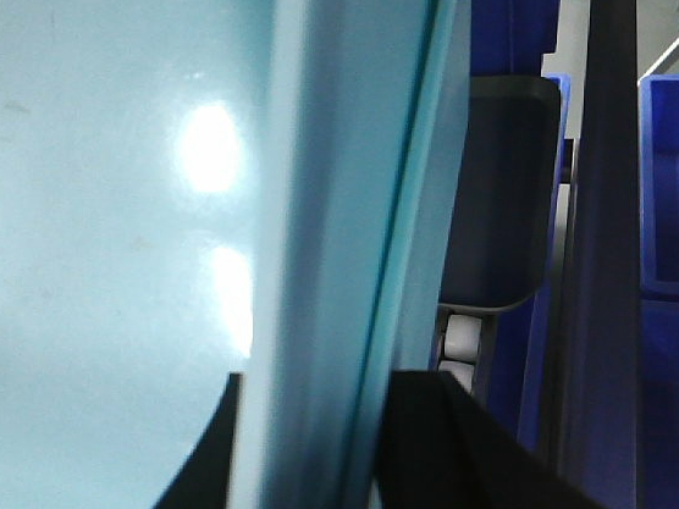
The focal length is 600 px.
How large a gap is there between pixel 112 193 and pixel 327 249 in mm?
128

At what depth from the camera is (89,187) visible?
18.8 centimetres

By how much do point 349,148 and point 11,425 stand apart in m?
0.18

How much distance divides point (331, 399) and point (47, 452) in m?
0.15

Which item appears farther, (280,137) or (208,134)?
(208,134)

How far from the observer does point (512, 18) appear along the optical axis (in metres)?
0.44

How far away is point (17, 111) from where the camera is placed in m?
0.20

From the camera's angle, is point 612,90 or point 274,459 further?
point 612,90

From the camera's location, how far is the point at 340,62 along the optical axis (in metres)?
0.07

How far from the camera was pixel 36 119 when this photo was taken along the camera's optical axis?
0.19m

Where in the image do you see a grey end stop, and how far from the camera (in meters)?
(508,194), 0.437 meters

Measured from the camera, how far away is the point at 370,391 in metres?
0.10

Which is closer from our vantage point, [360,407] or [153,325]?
[360,407]

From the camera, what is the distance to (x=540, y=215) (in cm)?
42.4

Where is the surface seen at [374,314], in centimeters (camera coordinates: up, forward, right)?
(-1.0, 10.0, 0.6)

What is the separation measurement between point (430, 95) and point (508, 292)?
0.32 metres

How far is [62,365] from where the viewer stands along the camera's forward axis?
193 millimetres

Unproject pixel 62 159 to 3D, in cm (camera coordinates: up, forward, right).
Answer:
(3.0, 19.0, -8.7)
